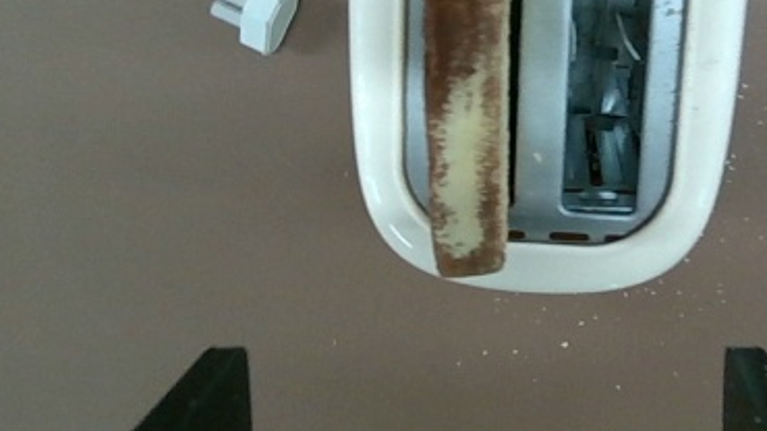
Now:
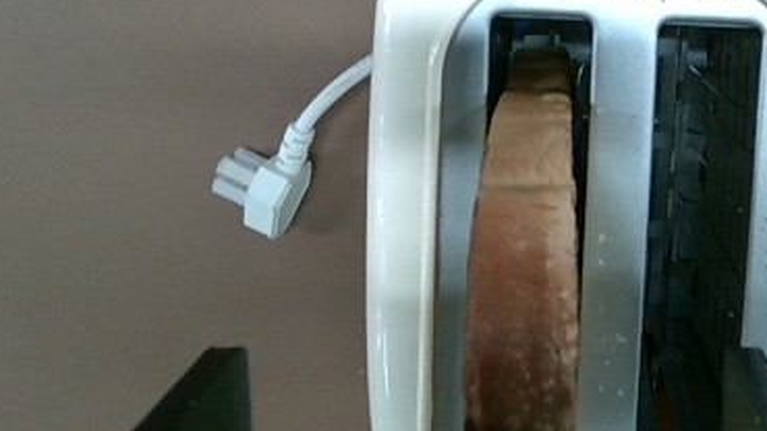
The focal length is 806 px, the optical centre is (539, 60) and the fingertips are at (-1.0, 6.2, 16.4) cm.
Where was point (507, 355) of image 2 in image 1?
[453, 7]
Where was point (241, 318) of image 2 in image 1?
[242, 130]
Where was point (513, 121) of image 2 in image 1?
out of view
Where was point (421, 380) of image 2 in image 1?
[394, 111]
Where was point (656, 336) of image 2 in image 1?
[583, 103]
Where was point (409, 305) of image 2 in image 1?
[384, 42]
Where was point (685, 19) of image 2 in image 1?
out of view
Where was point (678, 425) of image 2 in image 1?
[601, 170]
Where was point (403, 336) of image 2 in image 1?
[379, 70]
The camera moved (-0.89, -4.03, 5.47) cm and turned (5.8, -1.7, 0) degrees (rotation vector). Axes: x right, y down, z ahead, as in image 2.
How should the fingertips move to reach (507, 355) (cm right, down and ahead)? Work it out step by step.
Same point in image 1: (453, 7)
Lens distortion: small
With the camera's turn undone = (453, 7) rotated by (-5.8, 1.7, 0) degrees = (477, 89)
Disparity in y = 89 − 355 = -266 px
Pixels from centre = 89 − 60 = 29 px
Depth = (focal length × move down − pixels from centre × move ahead) ÷ disparity = (806 × (-4.03) − 29 × 5.47) ÷ (-266) = (-3248.18 − 158.63) ÷ (-266) = -3406.81 ÷ (-266) = 12.8 cm
Right of the camera = (x − centre x) × depth ÷ focal length = (507 − 539) × 12.8 ÷ 806 = -0.5 cm
Down from the camera = (y − centre y) × depth ÷ focal length = (355 − 60) × 12.8 ÷ 806 = 4.7 cm
Offset = (right, down, depth) − fingertips = (-0.5, 4.7, 12.8) − (-1.0, 6.2, 16.4) = (0.5, -1.5, -3.6) cm
Is that point where the fingertips would close? no
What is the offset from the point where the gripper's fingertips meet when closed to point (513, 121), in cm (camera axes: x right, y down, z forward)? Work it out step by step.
Same point in image 1: out of view, so can't triangulate
Depth ≈ 17.6 cm
Right of the camera = (x − centre x) × depth ÷ focal length = (513 − 539) × 17.6 ÷ 806 = -0.6 cm
Down from the camera = (y − centre y) × depth ÷ focal length = (121 − 60) × 17.6 ÷ 806 = 1.3 cm
Offset = (right, down, depth) − fingertips = (-0.6, 1.3, 17.6) − (-1.0, 6.2, 16.4) = (0.4, -4.9, 1.2) cm
Is that point where the fingertips would close? no
